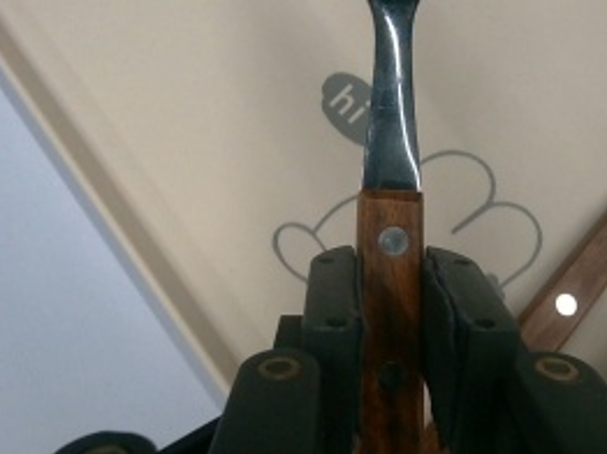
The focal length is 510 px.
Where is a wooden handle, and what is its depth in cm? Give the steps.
Pixel: (564, 302)
Edges: (561, 264), (600, 293)
Apparent span = sqrt((600 - 561)^2 + (293 - 264)^2) = 49 px
Actual span: about 1.4 cm
Distance = focal length * actual span / apparent span = 510 * 1.4 / 49 = 14.6 cm
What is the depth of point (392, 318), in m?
0.092
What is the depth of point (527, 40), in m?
0.170
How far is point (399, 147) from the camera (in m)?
0.096
